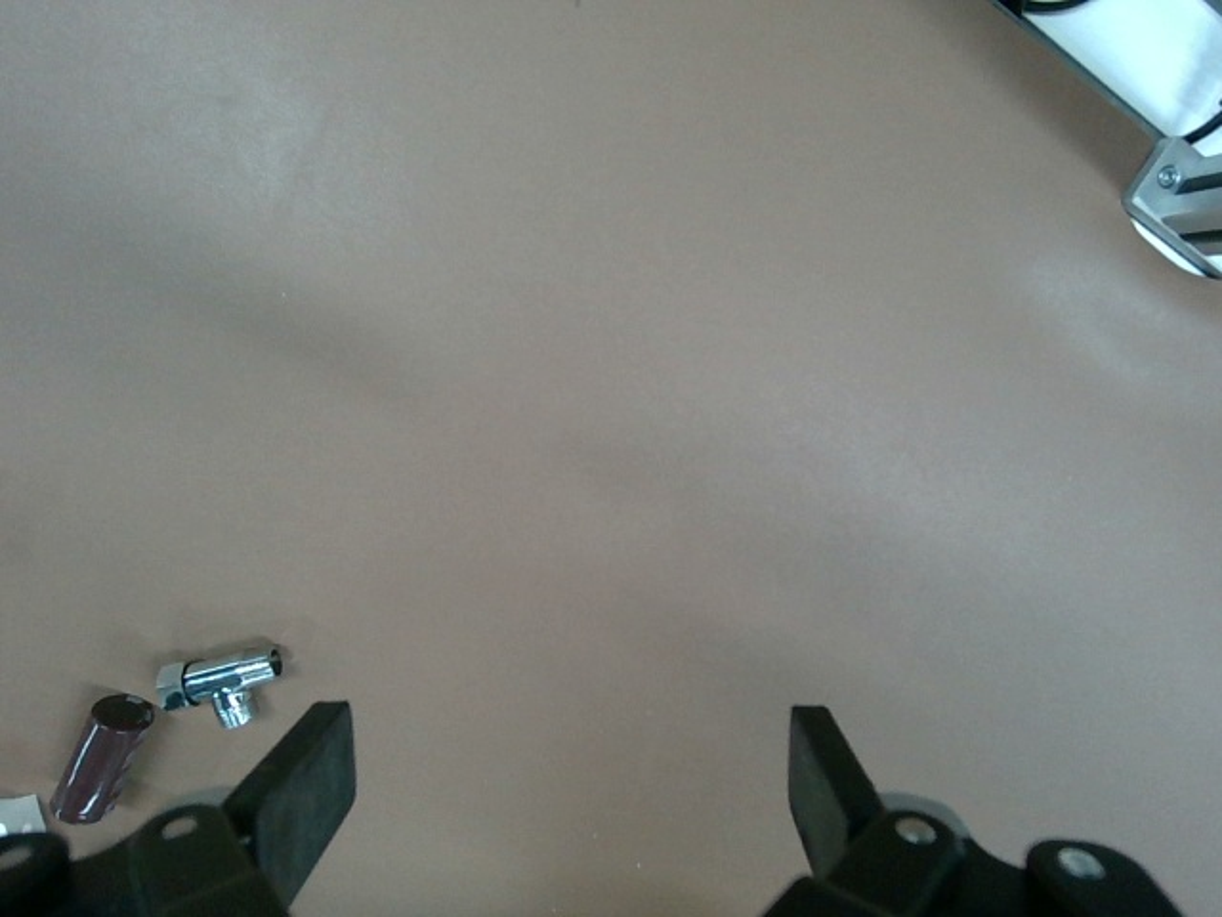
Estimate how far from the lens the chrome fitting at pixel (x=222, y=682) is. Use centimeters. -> approx. 38.4 cm
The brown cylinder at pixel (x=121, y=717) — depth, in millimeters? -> approx. 385 mm
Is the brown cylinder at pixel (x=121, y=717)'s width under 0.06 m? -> yes
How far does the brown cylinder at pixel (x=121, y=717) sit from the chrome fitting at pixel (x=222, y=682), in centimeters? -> approx. 5.7 cm
